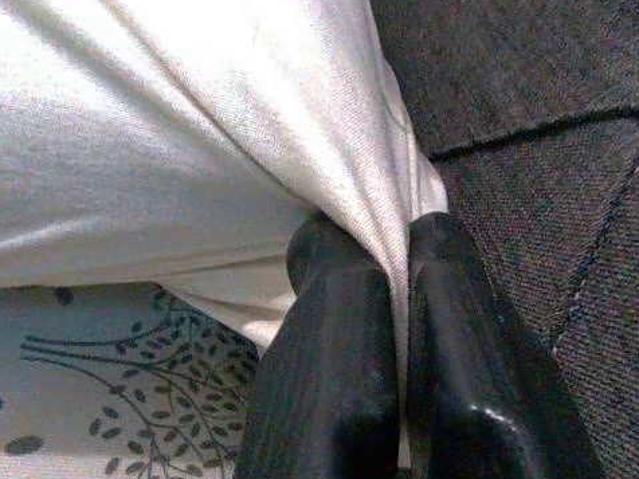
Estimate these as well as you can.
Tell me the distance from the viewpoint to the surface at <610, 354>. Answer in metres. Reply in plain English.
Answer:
The distance between the lens and the surface at <610, 354> is 0.096 metres.
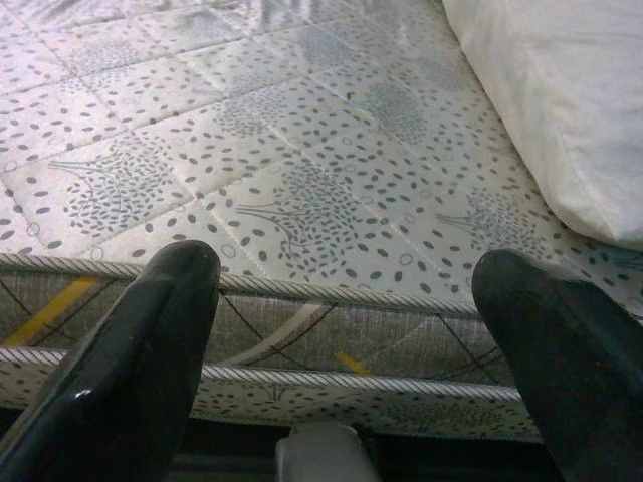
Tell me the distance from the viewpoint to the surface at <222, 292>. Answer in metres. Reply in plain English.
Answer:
The distance between the lens and the surface at <222, 292> is 0.258 metres.
